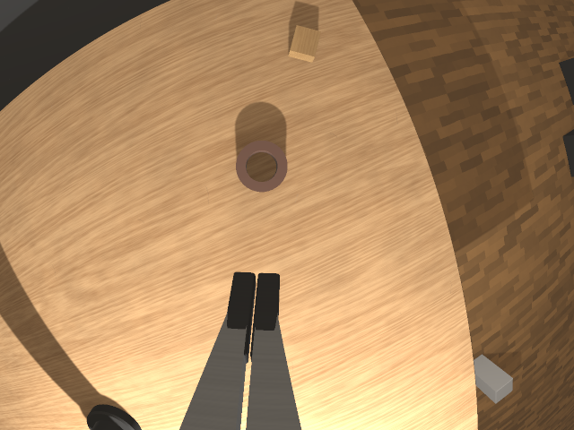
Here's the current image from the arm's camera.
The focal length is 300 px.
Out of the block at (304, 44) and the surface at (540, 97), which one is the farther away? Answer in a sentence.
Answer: Of the block at (304, 44) and the surface at (540, 97), the camera is farther from the surface at (540, 97).
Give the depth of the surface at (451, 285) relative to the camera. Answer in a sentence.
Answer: The camera is separated from the surface at (451, 285) by 35.8 cm.
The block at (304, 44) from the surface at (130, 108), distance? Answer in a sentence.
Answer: The segment joining the block at (304, 44) and the surface at (130, 108) has a length of 20.7 cm.
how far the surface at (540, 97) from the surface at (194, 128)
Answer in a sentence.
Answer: The Euclidean distance from the surface at (540, 97) to the surface at (194, 128) measures 207.5 cm.
